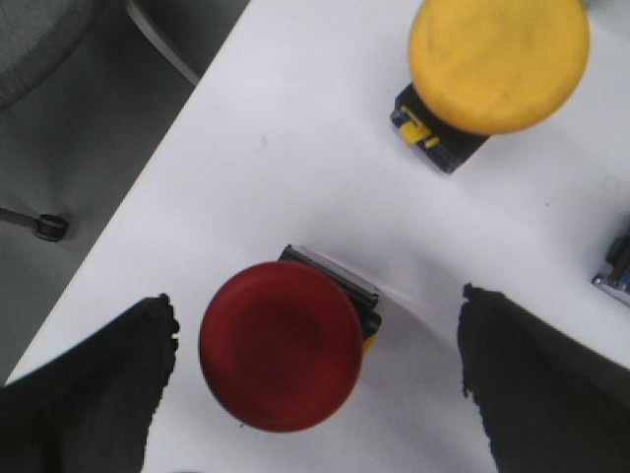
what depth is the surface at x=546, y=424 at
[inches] 3.2 inches
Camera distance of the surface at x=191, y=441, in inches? 7.4 inches
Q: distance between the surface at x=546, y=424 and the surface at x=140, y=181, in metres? 0.165 metres
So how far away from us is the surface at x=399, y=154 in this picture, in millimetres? 182 millimetres
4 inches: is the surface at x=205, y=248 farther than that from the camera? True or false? true
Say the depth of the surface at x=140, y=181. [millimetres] 195 millimetres
